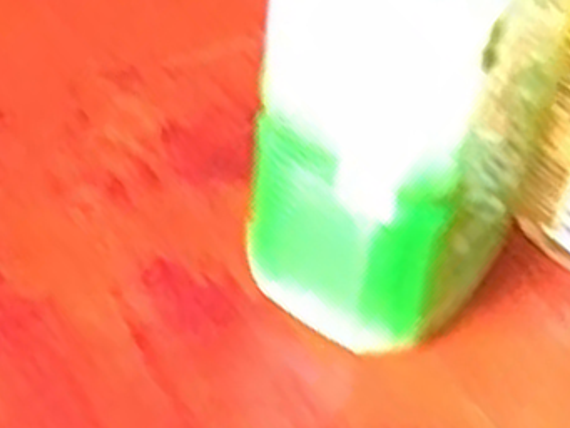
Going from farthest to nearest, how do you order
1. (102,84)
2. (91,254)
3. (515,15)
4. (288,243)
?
(102,84), (91,254), (288,243), (515,15)

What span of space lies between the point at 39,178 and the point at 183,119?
70mm

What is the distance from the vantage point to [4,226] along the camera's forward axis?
49.3cm

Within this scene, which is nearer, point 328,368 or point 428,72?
point 428,72

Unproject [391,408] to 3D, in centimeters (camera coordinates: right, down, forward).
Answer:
(3.6, 6.7, 44.9)

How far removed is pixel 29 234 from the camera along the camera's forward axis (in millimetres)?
490

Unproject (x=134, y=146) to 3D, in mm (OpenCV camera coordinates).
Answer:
(-63, -28, 530)

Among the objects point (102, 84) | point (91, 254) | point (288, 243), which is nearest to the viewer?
point (288, 243)

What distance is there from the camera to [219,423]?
0.442 meters

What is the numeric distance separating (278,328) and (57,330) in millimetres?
81

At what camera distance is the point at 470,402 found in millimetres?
453

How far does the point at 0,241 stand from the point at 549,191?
0.681 feet

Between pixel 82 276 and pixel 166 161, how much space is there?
0.231 feet

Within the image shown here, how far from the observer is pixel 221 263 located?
0.493m

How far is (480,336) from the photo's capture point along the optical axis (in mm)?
472

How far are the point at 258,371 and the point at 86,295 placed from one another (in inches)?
2.84

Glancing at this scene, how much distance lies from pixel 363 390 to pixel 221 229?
0.301 ft

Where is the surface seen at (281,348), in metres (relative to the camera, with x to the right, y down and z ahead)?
(-0.001, 0.048, 0.466)

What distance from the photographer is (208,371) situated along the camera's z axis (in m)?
0.456

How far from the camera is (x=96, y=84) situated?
21.77 inches

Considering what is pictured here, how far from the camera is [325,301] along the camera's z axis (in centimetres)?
44.8

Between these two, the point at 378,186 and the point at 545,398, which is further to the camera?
the point at 545,398
